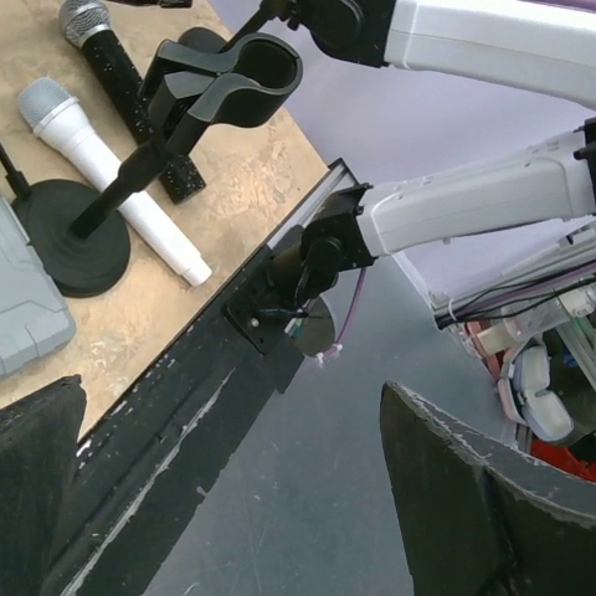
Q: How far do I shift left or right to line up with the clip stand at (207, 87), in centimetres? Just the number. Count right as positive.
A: -2.1
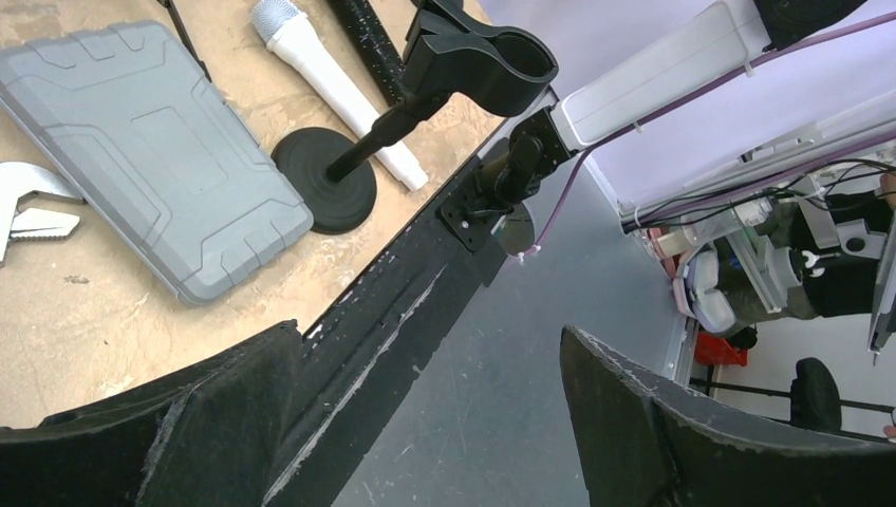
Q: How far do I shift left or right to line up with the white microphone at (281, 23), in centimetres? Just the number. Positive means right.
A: -15.0
